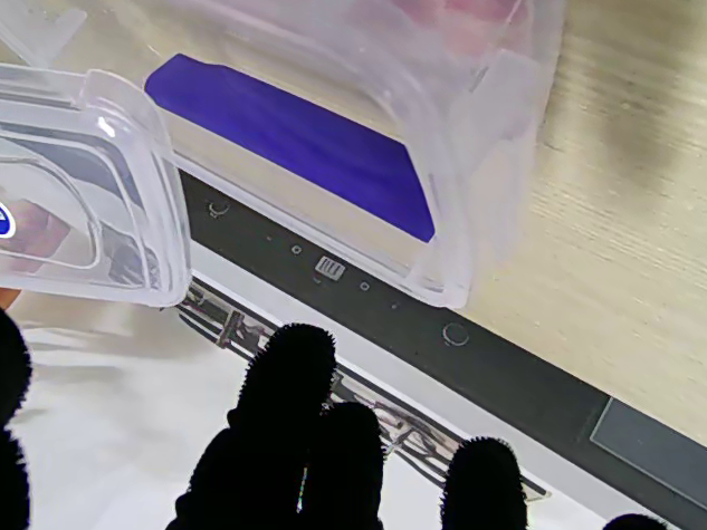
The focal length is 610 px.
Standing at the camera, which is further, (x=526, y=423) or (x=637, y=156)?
(x=526, y=423)

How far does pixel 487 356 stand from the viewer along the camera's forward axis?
53.6 cm

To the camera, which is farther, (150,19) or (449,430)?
(449,430)

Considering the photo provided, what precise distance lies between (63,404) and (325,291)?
0.29m

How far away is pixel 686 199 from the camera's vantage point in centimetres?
21.2

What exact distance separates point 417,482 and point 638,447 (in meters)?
0.17

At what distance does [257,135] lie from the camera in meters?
0.27

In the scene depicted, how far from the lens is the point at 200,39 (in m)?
0.28

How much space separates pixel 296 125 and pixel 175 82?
6.9 centimetres

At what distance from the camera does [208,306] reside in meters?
0.58

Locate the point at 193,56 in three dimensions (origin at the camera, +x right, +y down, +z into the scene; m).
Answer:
(-0.078, -0.100, 0.295)

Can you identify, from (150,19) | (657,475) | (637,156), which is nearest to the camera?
(637,156)

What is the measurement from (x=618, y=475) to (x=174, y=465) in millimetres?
367

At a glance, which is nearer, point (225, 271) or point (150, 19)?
point (150, 19)

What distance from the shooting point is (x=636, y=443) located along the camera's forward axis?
0.50m

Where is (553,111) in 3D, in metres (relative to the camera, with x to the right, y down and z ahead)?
(0.060, -0.047, 0.207)

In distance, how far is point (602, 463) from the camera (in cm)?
49.1

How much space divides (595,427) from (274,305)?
283mm

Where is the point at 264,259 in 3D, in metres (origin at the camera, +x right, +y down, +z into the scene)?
(-0.087, -0.005, 0.586)

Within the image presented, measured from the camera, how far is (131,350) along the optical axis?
0.59 m

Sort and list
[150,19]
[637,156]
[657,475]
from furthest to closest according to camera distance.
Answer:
[657,475], [150,19], [637,156]

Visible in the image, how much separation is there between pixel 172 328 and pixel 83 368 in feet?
0.34

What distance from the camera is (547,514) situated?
1.581 ft
